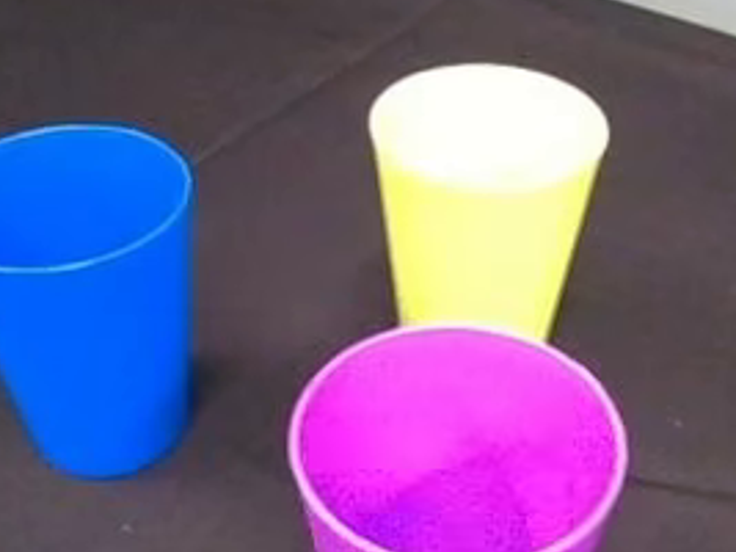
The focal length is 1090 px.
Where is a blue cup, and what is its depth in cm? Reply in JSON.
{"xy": [64, 293], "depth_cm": 24.7}
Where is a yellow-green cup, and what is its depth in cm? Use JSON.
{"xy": [489, 197], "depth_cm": 27.2}
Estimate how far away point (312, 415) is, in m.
0.215
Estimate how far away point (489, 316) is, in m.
0.305
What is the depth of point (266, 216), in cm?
39.8
